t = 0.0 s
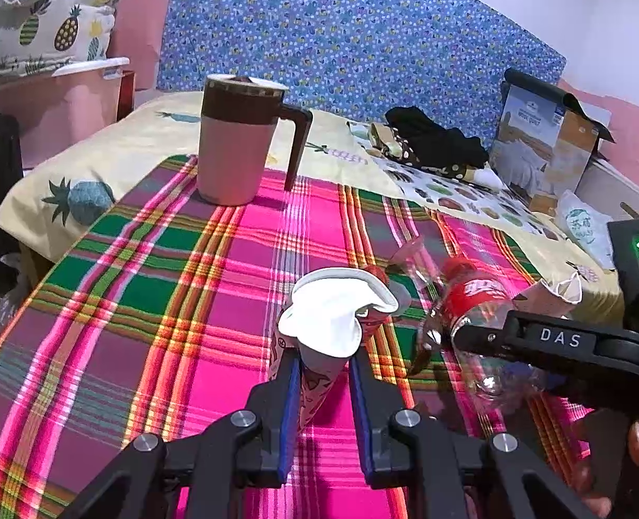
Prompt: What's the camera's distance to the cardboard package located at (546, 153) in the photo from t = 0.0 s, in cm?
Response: 103.4 centimetres.

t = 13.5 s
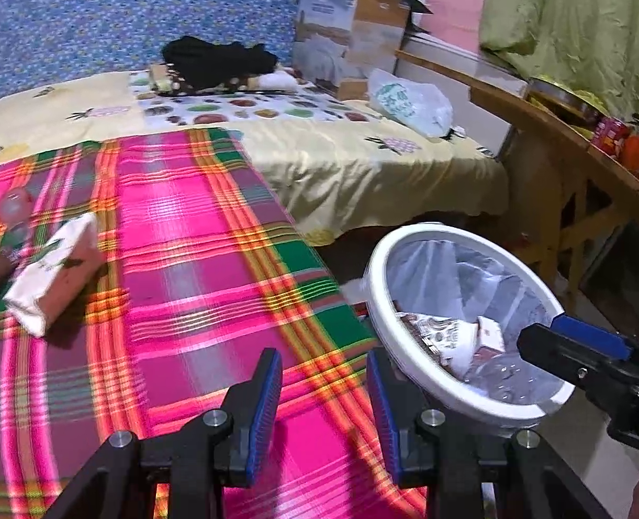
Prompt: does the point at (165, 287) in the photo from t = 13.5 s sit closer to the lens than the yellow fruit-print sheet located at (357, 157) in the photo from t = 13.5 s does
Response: Yes.

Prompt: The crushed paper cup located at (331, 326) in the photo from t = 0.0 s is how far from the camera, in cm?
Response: 11.3 centimetres.

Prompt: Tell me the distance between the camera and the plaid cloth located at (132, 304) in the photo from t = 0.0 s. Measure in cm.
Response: 19.5 centimetres.

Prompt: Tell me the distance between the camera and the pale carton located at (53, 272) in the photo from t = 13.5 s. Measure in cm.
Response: 14.3 centimetres.

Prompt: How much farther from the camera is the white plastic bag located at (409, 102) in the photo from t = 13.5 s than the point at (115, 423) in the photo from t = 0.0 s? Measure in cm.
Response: 87.6 centimetres.

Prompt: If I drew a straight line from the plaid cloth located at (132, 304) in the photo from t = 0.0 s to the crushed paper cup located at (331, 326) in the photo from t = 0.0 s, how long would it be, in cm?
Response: 15.7 centimetres.

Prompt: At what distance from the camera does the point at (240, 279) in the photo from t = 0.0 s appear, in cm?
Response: 25.0 centimetres.

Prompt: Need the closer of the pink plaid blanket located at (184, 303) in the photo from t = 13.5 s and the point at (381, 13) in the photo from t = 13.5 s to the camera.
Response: The pink plaid blanket located at (184, 303) in the photo from t = 13.5 s.

